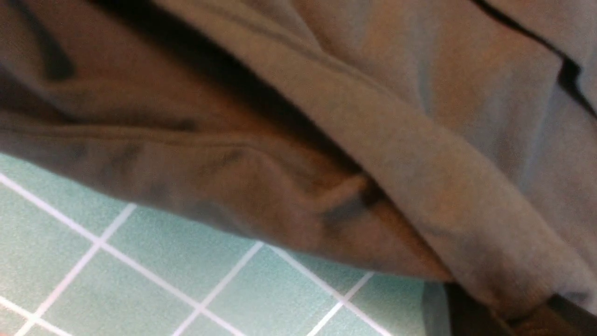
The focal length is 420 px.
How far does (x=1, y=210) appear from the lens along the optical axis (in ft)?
0.51

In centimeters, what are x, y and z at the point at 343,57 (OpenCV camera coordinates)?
(1.3, -4.2, 15.0)

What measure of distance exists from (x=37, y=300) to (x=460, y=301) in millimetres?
160

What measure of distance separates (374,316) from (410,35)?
0.405 ft

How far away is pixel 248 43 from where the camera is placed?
135mm

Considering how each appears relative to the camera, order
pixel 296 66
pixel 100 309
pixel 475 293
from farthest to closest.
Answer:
pixel 100 309 > pixel 296 66 > pixel 475 293

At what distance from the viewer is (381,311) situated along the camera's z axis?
19.6 cm

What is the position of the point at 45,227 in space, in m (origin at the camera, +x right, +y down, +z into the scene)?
(-0.098, 0.020, 0.159)

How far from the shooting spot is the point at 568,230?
0.624 feet

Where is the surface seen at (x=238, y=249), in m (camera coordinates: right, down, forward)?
(-0.028, 0.030, 0.174)

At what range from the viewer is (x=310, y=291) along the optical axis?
0.19 m

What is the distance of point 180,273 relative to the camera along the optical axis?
0.569 ft

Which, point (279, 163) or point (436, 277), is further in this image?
point (279, 163)

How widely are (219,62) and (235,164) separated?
0.04m

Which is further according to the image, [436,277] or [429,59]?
[429,59]

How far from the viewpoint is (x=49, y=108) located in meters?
0.14

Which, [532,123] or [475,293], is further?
[532,123]

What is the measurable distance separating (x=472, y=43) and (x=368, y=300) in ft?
0.39

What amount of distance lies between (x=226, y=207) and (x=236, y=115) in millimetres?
32

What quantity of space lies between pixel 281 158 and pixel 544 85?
111 millimetres

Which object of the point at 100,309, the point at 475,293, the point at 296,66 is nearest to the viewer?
the point at 475,293

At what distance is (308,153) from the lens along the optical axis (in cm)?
14.1

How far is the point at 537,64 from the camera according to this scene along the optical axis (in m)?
0.17
